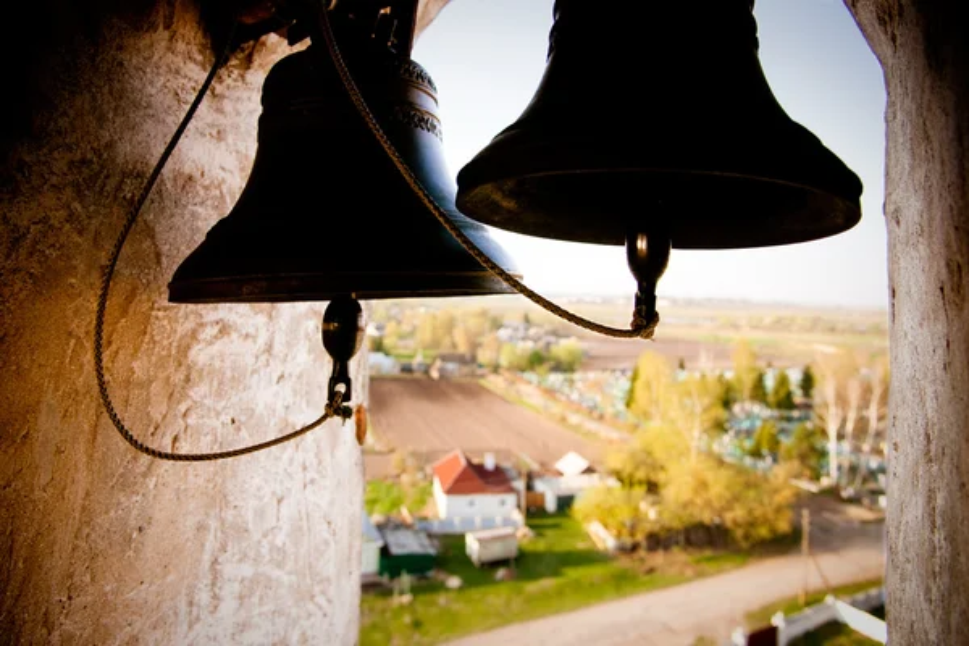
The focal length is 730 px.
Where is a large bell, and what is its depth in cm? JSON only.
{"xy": [339, 196], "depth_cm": 91.6}
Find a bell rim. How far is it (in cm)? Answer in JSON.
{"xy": [620, 226], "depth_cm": 91.5}
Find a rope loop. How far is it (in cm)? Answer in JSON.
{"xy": [104, 302], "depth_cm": 91.7}
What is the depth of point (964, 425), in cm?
80.8
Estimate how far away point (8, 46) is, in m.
0.895
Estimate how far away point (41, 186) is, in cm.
91.7
